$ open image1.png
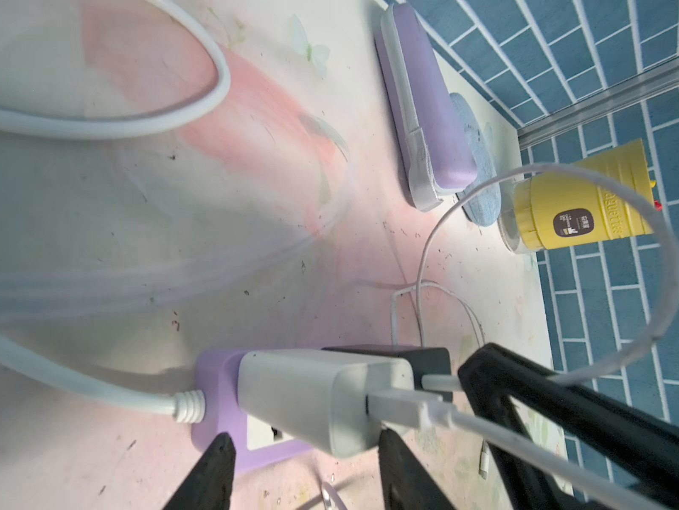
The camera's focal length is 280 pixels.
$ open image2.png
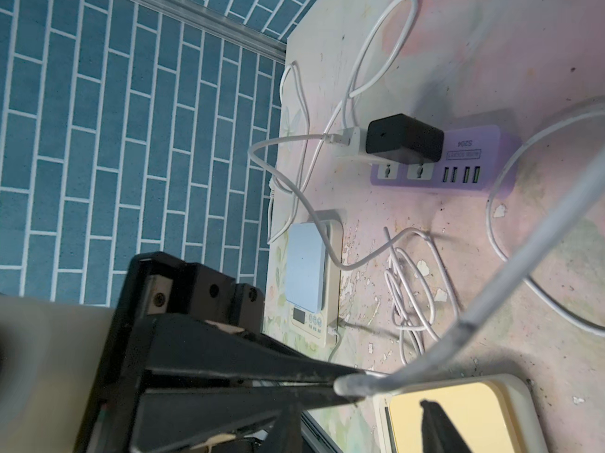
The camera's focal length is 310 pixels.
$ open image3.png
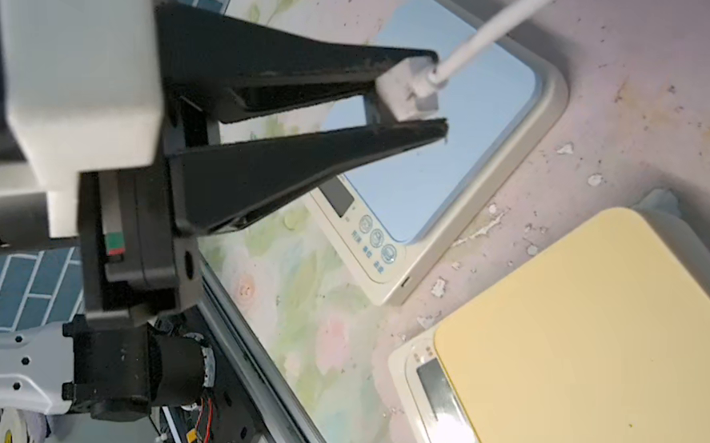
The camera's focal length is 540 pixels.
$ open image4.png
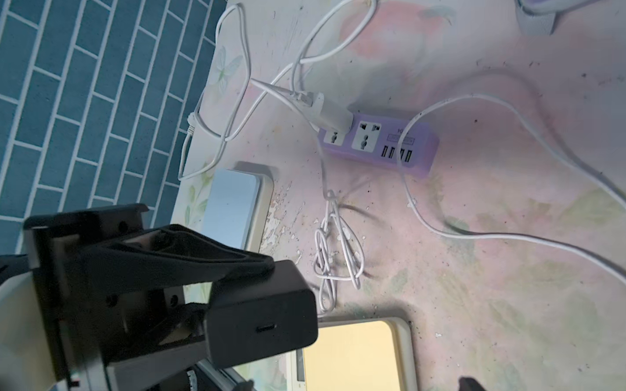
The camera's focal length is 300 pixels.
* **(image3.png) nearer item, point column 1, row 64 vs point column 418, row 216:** Point column 1, row 64.
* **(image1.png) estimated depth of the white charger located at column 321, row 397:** 8.8 cm.
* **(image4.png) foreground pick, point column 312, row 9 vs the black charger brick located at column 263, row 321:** The black charger brick located at column 263, row 321.
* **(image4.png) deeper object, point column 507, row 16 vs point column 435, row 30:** Point column 435, row 30.
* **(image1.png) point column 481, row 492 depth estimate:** 32.0 cm.
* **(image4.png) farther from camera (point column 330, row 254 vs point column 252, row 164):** Point column 252, row 164.
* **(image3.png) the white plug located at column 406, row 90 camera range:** 14.6 cm.
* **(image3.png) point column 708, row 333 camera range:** 26.6 cm.
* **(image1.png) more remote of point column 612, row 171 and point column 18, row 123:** Point column 612, row 171.
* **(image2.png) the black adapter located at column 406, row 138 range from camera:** 24.8 cm.
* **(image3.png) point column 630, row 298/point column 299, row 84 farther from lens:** Point column 630, row 298.
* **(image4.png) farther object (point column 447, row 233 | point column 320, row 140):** Point column 320, row 140.
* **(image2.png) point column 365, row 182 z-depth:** 42.4 cm.
